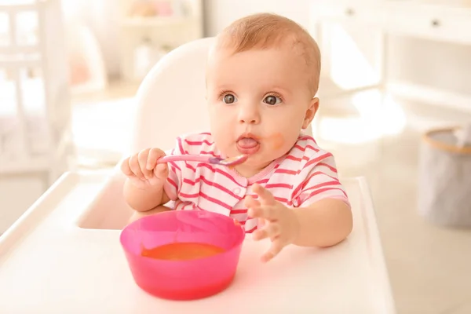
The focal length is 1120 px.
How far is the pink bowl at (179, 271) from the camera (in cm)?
99.6
